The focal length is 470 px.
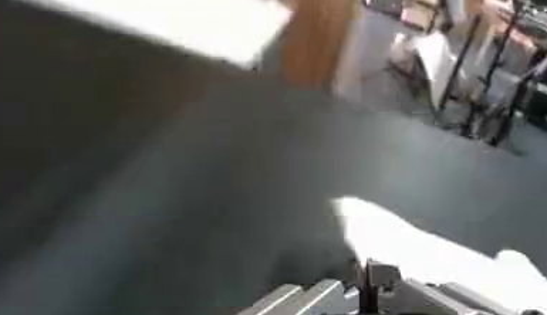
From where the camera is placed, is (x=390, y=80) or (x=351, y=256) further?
(x=390, y=80)

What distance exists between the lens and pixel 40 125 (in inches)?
14.63

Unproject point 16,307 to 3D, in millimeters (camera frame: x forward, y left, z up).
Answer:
(236, 118, -70)

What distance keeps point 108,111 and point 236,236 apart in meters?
0.176

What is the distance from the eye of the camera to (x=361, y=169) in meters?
0.428

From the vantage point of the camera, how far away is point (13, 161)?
328mm

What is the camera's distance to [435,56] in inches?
125.90

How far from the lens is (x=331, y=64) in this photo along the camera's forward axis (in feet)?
3.341

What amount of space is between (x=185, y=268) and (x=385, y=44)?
464.7 centimetres

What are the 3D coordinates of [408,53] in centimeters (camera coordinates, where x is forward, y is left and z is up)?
(374.6, -111.3, 85.9)

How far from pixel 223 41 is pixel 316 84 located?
0.422 m

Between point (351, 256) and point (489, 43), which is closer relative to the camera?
point (351, 256)

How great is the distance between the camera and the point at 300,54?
109.0 centimetres

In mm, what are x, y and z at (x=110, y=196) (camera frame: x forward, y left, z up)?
(320, 103, -25)

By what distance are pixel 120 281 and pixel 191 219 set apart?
67 millimetres

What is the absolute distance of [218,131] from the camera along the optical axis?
16.92 inches

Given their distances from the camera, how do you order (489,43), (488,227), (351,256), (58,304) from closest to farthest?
(58,304) → (351,256) → (488,227) → (489,43)

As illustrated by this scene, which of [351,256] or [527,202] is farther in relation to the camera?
[527,202]

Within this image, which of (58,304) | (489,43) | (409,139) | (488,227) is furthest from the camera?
(489,43)

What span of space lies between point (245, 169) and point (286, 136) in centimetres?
8.1

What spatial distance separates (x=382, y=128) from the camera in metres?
0.520

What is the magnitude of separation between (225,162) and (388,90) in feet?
10.484

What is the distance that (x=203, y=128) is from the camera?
1.398ft
